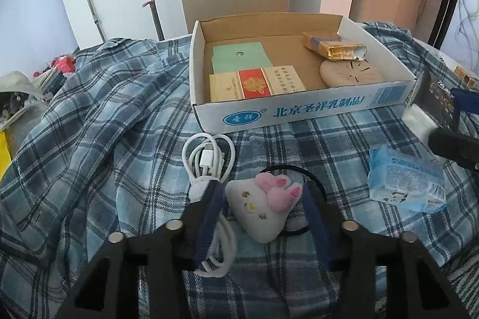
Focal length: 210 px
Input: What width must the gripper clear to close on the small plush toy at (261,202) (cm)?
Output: approximately 4.2 cm
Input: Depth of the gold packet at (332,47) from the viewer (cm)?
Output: approximately 21.7 cm
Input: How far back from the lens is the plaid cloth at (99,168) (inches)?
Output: approximately 5.4 in
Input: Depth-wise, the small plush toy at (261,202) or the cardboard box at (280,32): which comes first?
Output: the small plush toy
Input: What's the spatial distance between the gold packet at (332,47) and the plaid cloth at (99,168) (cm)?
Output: approximately 27.1 cm
